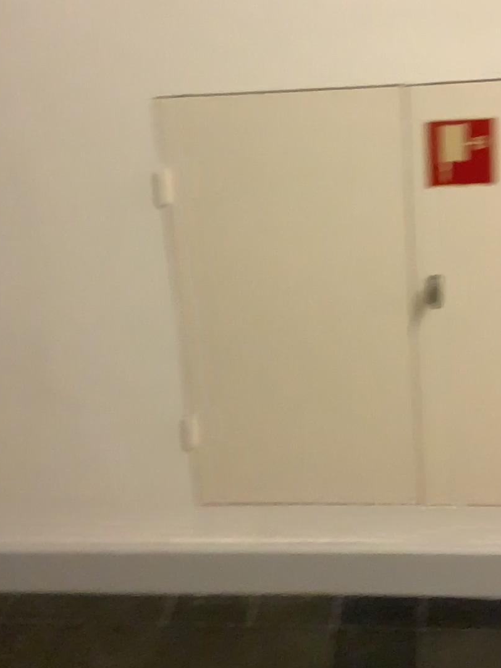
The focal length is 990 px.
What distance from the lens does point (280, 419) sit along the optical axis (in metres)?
2.31

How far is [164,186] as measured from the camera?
84.7 inches

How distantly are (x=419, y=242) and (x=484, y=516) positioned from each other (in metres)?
0.68

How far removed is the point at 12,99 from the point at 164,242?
0.45m

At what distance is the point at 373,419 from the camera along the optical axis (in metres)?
2.28

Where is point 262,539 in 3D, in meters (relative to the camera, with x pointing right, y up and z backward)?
(0.03, -0.49, -2.42)

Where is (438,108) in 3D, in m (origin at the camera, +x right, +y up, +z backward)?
(0.39, 0.47, -2.01)

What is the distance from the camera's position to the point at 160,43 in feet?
6.71

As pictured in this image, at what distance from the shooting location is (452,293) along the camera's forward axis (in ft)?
7.04

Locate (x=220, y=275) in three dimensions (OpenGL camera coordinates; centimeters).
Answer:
(-7, 13, -221)

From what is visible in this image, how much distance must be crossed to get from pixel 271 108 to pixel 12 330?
0.80 m

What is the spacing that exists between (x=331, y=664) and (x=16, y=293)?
1.08 m

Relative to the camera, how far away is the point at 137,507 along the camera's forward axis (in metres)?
2.45

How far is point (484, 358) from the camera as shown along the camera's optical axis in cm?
219

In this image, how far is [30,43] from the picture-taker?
2.08 metres

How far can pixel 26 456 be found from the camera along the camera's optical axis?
2.44m

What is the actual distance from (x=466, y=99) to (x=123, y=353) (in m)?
0.96
